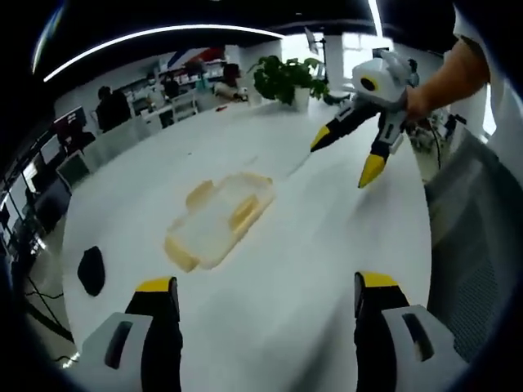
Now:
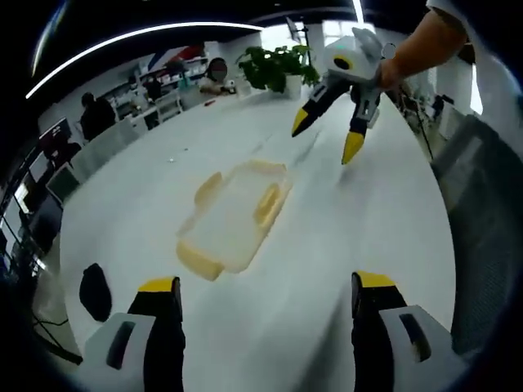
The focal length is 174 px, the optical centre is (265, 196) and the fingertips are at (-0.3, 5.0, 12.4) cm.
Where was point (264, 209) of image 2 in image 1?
[239, 217]
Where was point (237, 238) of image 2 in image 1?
[215, 239]
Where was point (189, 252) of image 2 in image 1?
[174, 246]
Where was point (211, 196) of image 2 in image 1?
[202, 200]
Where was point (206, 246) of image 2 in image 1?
[189, 243]
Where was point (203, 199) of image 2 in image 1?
[193, 202]
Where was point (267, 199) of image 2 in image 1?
[244, 208]
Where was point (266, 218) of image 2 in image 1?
[240, 225]
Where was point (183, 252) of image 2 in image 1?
[169, 245]
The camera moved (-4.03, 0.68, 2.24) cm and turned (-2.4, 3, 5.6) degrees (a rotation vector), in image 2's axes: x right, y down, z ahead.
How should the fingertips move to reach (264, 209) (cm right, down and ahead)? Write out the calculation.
In image 1: (239, 217)
Lens distortion: small
Without the rotation = (239, 217) rotated by (2.4, -3, -5.6) degrees = (232, 213)
Parallax in x = 232 - 264 = -32 px
Pixels from centre = 232 - 265 = -33 px
Depth = (focal length * move right - pixels from centre * move ahead) / parallax = (174 * (-4.03) - (-33) * 2.24) / (-32) = (-701.22 - (-73.92)) / (-32) = -627.3 / (-32) = 19.6 cm
Right of the camera = (x - centre x) * depth / focal length = (264 - 265) * 19.6 / 174 = -0.1 cm
Down from the camera = (y - centre y) * depth / focal length = (209 - 196) * 19.6 / 174 = 1.5 cm
Offset = (right, down, depth) - fingertips = (-0.1, 1.5, 19.6) - (-0.3, 5.0, 12.4) = (0.2, -3.5, 7.2) cm
Between the fingers? no
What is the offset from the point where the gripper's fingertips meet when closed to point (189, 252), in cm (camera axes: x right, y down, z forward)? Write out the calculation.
In image 1: (174, 246)
Lens distortion: too large to triangulate
Depth: about 17.8 cm
Right of the camera: about -8.7 cm
Down from the camera: about 6.4 cm
Offset = (right, down, depth) - fingertips = (-8.7, 6.4, 17.8) - (-0.3, 5.0, 12.4) = (-8.4, 1.4, 5.4) cm
Between the fingers? no
